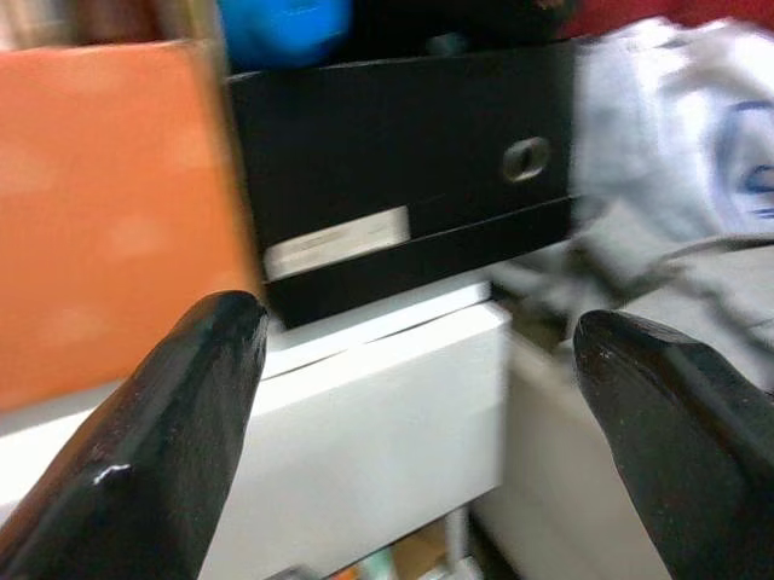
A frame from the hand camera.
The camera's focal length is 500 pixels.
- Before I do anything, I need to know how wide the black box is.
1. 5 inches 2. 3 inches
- 1
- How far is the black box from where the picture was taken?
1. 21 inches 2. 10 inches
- 2
